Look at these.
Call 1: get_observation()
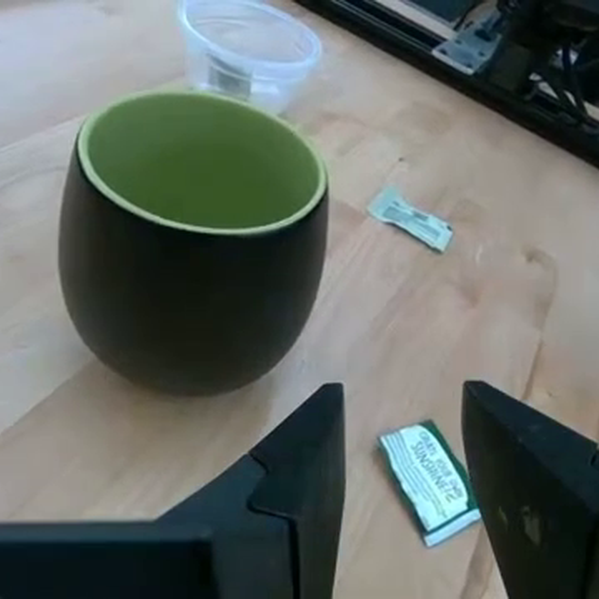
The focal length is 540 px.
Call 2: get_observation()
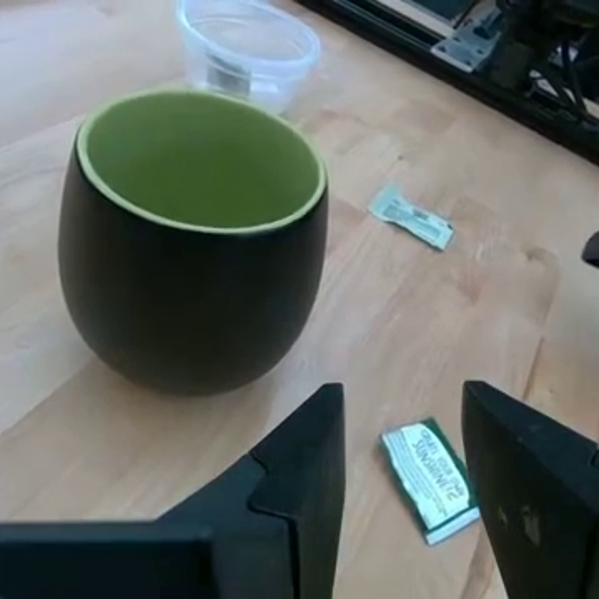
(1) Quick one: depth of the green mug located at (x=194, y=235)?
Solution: 16.4 centimeters
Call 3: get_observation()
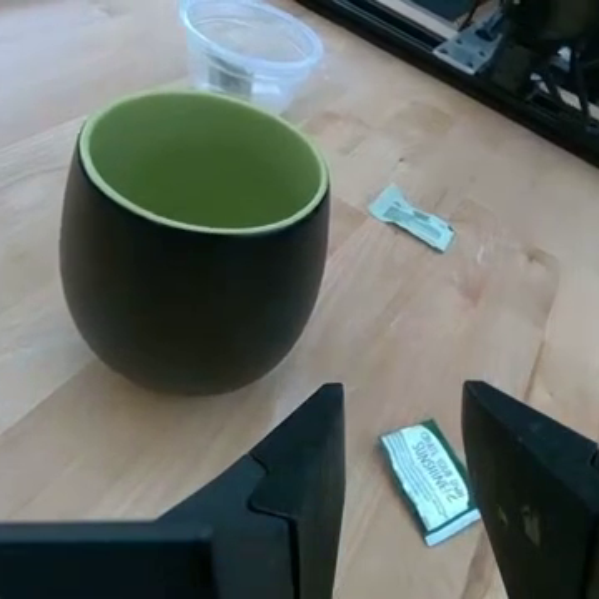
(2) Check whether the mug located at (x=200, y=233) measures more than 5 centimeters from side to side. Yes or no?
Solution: yes
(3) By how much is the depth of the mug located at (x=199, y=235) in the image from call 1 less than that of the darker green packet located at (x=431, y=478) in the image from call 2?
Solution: 8.5 centimeters
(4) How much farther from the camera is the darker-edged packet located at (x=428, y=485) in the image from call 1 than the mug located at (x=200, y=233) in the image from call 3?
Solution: 8.3 centimeters
